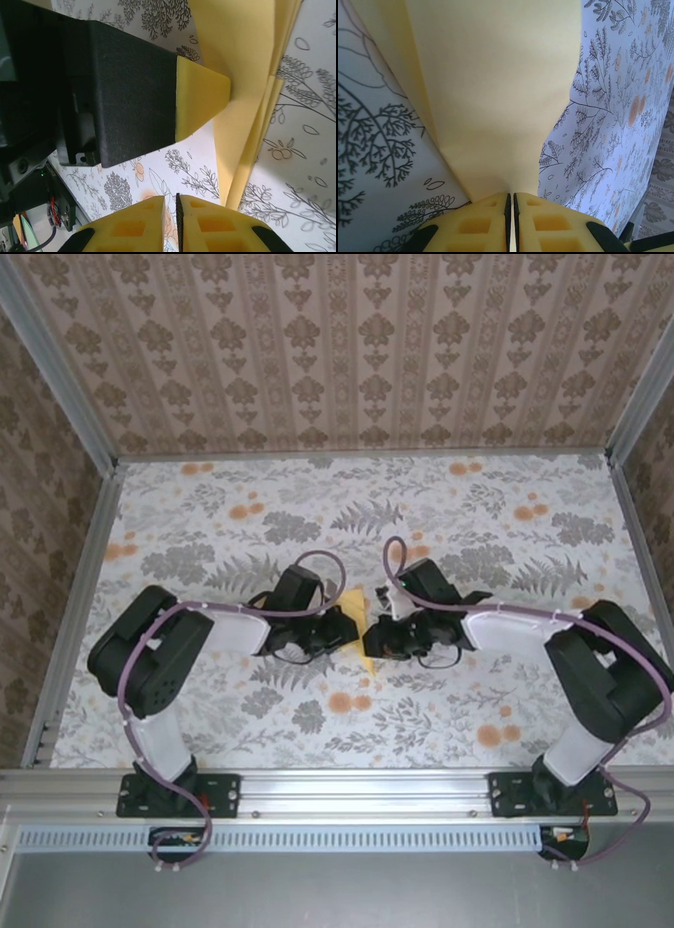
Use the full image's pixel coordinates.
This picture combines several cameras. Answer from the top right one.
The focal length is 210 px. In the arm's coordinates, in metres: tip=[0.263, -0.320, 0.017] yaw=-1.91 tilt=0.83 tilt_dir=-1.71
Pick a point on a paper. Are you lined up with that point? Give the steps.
Paper: pixel (495, 94)
Spot straight below the gripper: (505, 197)
Error right in the image ≈ -0.006 m
Error up in the image ≈ 0.049 m
Image right, in the arm's axes = (cos(yaw), sin(yaw)) = (cos(-1.91), sin(-1.91)) = (-0.333, -0.943)
Image up, in the arm's axes = (-sin(yaw), cos(yaw)) = (0.943, -0.333)
Move = error right · image right + error up · image up = -0.006 · (-0.333, -0.943) + 0.049 · (0.943, -0.333) = (0.048, -0.011) m
New position = tip + move = (0.263, -0.320) + (0.048, -0.011) = (0.311, -0.331) m
Distance to move = √(0.048² + (-0.011)²) = 0.049 m
Lined up (within 0.02 m)? 0.049 ≥ 0.02, so no
